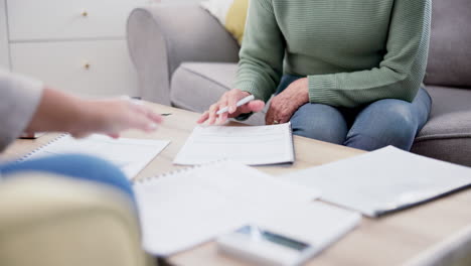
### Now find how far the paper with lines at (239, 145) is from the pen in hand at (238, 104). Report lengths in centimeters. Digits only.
19.2

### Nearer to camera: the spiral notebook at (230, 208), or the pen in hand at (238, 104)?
spiral notebook

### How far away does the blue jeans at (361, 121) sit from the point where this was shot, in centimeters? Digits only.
174.2

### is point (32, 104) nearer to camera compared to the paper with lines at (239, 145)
Yes

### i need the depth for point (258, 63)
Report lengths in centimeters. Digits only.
197.3

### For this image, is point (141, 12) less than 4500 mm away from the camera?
Yes

